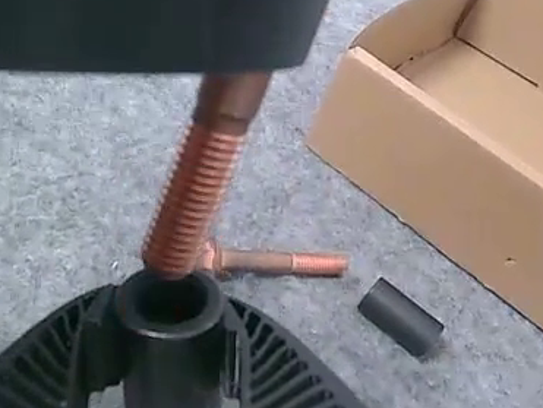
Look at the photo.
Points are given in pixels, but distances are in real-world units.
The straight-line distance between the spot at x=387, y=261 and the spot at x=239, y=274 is 3.0 inches.
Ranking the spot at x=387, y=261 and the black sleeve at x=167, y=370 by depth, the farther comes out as the spot at x=387, y=261.
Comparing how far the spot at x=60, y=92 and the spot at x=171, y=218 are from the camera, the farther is the spot at x=60, y=92.
